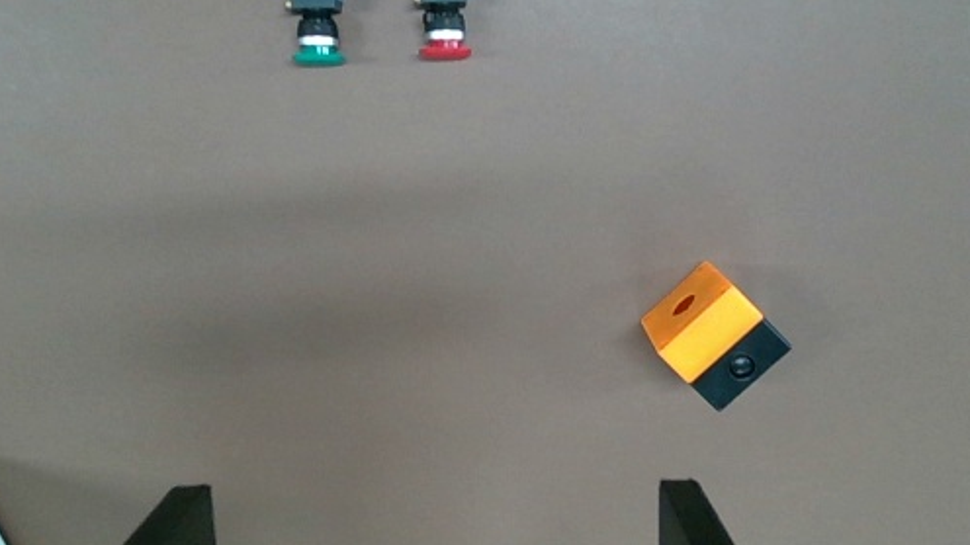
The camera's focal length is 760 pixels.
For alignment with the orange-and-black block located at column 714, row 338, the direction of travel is right.
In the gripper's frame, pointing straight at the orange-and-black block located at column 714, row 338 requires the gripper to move down.
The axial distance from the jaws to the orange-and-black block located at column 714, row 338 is 36.3 centimetres.
